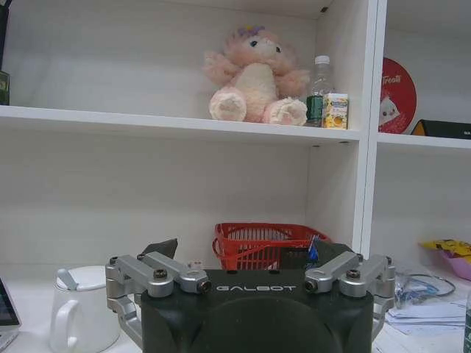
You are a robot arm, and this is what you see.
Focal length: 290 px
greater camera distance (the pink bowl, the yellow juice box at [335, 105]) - The pink bowl
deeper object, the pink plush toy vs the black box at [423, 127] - The black box
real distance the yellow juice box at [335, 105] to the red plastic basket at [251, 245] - 0.335m
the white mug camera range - 0.377m
